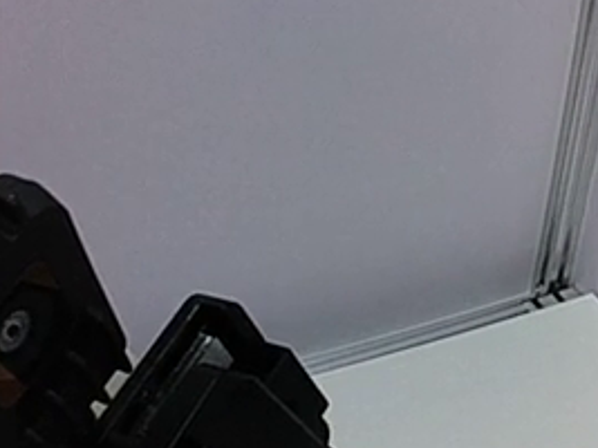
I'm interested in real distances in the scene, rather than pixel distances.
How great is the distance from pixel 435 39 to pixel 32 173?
36.0cm

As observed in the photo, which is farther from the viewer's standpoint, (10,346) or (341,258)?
(341,258)

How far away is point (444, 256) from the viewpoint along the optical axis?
2.602ft

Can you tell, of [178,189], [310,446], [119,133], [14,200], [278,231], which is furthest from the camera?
[278,231]

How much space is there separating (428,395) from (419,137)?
0.786 feet

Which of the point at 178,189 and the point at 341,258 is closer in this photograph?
the point at 178,189

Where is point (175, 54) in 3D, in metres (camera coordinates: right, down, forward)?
(-0.098, -0.129, 0.580)

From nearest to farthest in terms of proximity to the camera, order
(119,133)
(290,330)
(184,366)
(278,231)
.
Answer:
(184,366)
(119,133)
(278,231)
(290,330)

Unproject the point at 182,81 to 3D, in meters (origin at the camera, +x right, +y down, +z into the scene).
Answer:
(-0.094, -0.110, 0.595)

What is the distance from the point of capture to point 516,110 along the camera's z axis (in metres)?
0.721

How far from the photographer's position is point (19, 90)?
55.3cm

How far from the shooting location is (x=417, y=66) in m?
0.659

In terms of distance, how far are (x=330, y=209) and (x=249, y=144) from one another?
4.34 inches

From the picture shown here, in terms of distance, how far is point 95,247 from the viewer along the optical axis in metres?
0.647

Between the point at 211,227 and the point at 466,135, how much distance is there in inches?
10.13

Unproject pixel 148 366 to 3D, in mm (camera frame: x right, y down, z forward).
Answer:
(-36, 33, 176)

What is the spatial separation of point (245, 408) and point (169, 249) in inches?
20.72

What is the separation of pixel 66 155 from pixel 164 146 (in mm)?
82

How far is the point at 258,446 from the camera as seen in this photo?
0.152m

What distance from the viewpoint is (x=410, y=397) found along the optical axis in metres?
0.685

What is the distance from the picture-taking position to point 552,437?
0.632 metres

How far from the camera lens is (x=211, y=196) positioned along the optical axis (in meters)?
0.660
